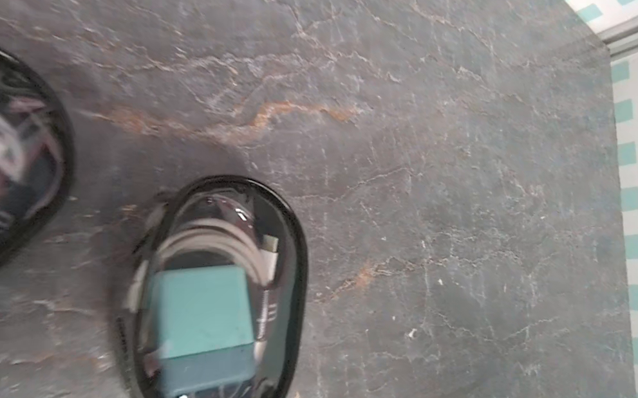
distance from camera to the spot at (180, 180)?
about 20.9 centimetres
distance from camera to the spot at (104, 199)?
about 18.3 centimetres
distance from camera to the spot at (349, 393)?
about 25.8 centimetres
